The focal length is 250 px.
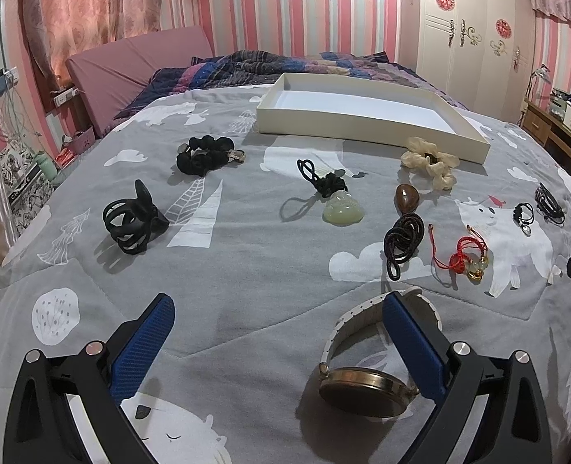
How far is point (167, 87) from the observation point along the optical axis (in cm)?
134.3

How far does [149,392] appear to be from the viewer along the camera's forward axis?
10.9 cm

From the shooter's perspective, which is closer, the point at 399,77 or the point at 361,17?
the point at 399,77

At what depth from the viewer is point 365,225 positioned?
200 millimetres

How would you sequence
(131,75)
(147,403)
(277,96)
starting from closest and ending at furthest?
(147,403), (277,96), (131,75)

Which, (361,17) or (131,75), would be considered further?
(361,17)

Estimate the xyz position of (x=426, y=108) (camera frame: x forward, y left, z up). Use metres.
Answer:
(0.424, -0.295, 0.252)

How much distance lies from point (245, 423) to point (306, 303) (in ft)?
0.269

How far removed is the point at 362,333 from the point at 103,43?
6.658 ft

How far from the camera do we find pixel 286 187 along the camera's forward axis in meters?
0.234

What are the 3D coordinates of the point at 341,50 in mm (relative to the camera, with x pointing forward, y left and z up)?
(2321, -664, 2072)

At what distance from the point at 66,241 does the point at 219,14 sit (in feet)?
10.445

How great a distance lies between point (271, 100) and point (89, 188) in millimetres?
298

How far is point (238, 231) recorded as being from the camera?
19.6 cm

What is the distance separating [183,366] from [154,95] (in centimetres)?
169.0

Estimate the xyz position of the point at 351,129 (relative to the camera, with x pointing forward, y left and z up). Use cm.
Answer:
(29.0, -8.3, 12.7)

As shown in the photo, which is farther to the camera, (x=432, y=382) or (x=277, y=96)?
(x=277, y=96)

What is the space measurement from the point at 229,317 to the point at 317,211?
0.113 m

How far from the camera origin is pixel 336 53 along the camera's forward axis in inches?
88.81

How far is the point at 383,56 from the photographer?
7.308 ft

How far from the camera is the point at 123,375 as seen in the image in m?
0.060

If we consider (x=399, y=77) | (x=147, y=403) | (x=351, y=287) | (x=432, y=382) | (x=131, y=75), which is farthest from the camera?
(x=399, y=77)

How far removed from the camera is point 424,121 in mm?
371
